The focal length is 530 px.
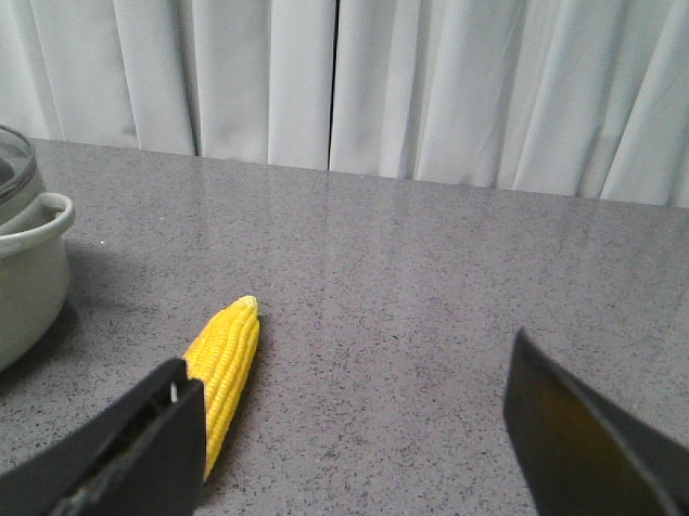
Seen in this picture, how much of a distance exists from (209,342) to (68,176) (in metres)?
0.45

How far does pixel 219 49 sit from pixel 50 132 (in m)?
0.30

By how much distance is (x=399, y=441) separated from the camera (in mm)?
376

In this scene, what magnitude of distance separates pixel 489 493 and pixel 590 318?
0.788ft

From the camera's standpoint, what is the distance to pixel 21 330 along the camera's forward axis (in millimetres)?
383

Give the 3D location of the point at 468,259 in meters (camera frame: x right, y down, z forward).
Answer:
(0.137, 0.002, 0.594)

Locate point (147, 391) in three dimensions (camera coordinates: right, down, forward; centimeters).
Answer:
(-3.5, 2.4, 9.6)

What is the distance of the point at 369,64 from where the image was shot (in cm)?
70.0

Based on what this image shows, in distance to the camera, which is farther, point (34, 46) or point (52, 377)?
point (34, 46)

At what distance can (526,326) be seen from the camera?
0.50 m

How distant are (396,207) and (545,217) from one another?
195mm

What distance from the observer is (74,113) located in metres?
0.78

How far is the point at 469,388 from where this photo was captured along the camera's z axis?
424 millimetres

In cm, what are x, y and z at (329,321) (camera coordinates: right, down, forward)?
(-1.4, 5.7, 48.3)

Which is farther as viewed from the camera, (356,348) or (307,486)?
(356,348)

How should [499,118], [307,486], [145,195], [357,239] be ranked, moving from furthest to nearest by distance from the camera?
[499,118], [145,195], [357,239], [307,486]

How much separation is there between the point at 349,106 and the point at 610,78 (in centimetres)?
33.2

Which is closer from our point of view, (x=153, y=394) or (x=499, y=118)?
(x=153, y=394)

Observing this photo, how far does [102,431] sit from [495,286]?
19.88 inches

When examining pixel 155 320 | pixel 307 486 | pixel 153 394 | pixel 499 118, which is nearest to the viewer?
pixel 153 394

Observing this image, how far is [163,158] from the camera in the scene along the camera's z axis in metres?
0.78

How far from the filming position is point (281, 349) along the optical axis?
44.7 centimetres

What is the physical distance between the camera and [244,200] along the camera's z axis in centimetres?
68.0
